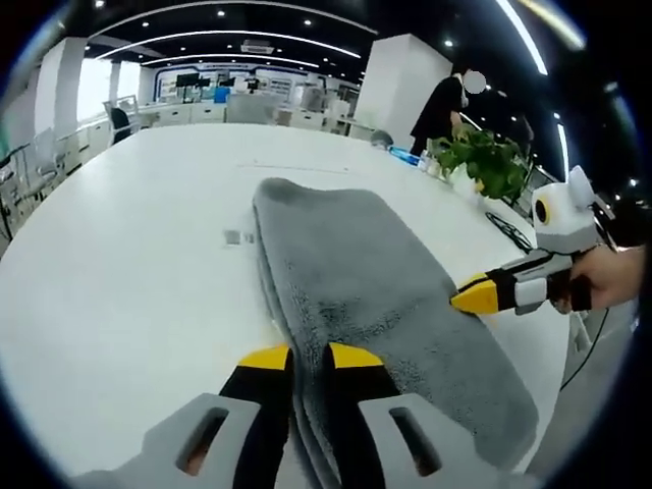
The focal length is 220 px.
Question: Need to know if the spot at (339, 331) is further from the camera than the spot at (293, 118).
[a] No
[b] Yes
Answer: [a] No

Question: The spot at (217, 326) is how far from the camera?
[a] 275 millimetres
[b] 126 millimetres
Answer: [b] 126 millimetres

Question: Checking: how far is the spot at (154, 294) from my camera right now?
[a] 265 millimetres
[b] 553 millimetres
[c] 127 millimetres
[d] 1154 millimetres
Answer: [c] 127 millimetres

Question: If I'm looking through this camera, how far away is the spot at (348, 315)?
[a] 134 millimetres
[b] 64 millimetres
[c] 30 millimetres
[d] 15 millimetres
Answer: [a] 134 millimetres

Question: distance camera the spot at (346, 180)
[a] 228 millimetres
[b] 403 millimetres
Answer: [b] 403 millimetres

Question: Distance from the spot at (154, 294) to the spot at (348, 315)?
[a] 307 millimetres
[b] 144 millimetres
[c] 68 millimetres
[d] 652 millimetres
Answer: [b] 144 millimetres

